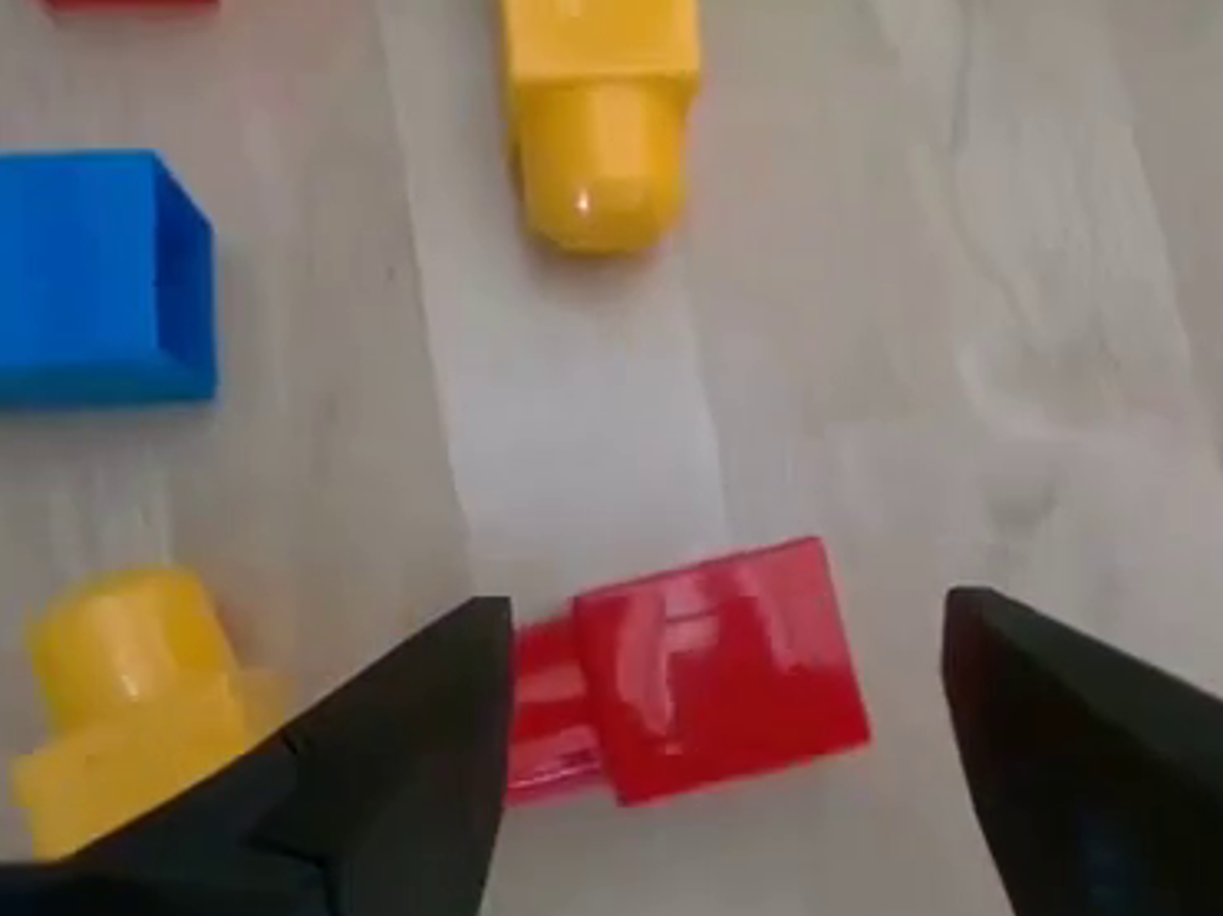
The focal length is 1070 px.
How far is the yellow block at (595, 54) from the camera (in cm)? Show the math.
Physical span ≈ 2.9 cm
Opposite edges: (505, 61), (695, 48)
Span in the image = sqrt((695 - 505)^2 + (61 - 48)^2) = 190 px
Distance from the camera = focal length * physical span / span in the image = 1070 * 2.9 / 190 = 16.3 cm
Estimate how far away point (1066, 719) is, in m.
0.078
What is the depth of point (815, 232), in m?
0.193
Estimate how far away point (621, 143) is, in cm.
16.2
